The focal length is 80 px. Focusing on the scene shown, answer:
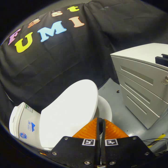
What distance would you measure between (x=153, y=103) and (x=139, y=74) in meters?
0.146

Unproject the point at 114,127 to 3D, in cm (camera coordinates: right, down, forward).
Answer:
(4.2, 7.7, 9.2)

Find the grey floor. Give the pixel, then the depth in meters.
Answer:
(124, 116), 0.517 meters

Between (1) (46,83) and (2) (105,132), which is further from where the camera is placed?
(1) (46,83)

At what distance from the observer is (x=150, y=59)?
0.148 m

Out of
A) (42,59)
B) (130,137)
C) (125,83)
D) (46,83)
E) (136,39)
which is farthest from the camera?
(46,83)

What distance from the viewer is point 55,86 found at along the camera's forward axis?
37.83 inches

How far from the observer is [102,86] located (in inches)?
43.62

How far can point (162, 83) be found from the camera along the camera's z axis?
0.121 m

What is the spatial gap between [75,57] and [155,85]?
933 millimetres

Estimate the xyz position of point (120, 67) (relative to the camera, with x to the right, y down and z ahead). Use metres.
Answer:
(0.184, -0.103, 0.356)

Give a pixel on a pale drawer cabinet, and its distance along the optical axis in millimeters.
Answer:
(149, 88), 192 millimeters

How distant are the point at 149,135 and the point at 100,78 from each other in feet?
3.455

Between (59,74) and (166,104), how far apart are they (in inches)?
39.84

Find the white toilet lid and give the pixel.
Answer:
(68, 114)

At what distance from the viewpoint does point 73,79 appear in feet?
3.328

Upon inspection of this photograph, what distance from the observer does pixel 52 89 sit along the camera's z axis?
0.958 metres

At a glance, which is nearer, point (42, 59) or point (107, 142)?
point (107, 142)

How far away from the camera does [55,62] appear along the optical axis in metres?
0.872

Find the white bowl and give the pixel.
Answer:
(105, 109)

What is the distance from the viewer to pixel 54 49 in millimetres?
818

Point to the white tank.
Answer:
(23, 122)
